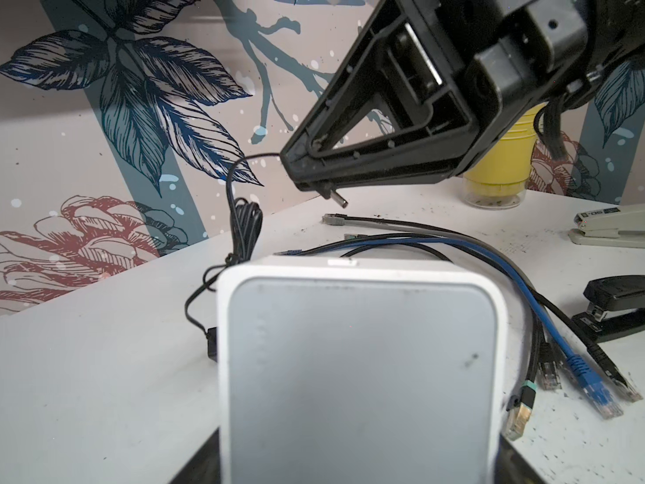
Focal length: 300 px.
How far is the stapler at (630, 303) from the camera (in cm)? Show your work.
Physical size: about 5.1 cm
Opposite edges: (623, 276), (639, 331)
Size in the image = sqrt((639 - 623)^2 + (331 - 276)^2) = 57 px
Distance = focal length * physical size / size in the image = 300 * 5.1 / 57 = 26.8 cm
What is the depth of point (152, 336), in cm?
33.4
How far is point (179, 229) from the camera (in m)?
0.550
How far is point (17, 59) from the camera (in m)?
0.377
